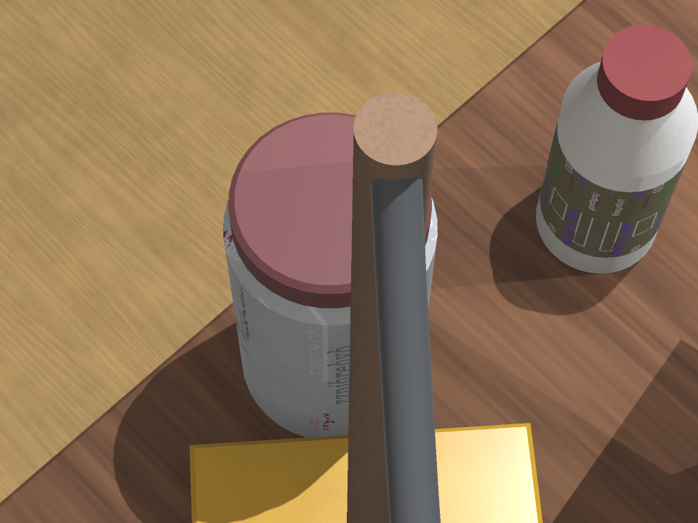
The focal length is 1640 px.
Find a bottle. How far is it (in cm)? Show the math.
Location: (618, 152)
Edges: (556, 124), (681, 172)
Size in the image = sqrt((681 - 556)^2 + (172 - 124)^2) = 134 px
Actual size: about 4.8 cm
Distance from the camera = focal length * actual size / size in the image = 1640 * 4.8 / 134 = 58.7 cm
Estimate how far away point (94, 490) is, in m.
0.61
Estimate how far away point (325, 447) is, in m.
0.60
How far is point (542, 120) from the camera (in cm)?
67.6
